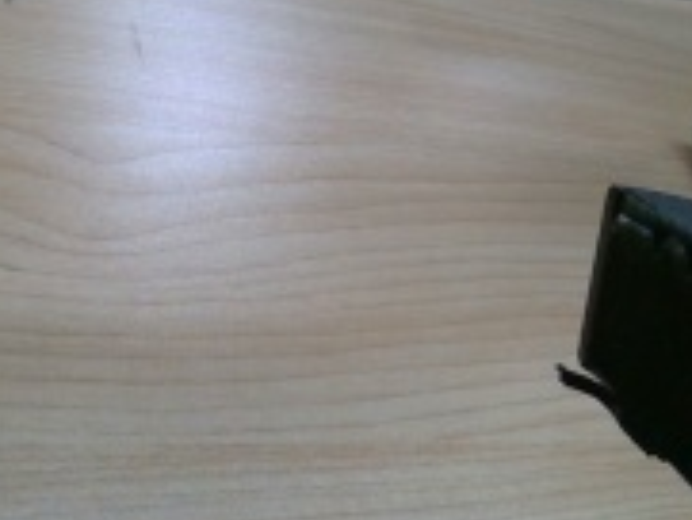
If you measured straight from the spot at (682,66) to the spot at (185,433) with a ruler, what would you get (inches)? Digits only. 10.7
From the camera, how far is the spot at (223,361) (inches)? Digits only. 6.1
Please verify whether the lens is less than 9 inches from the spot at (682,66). no
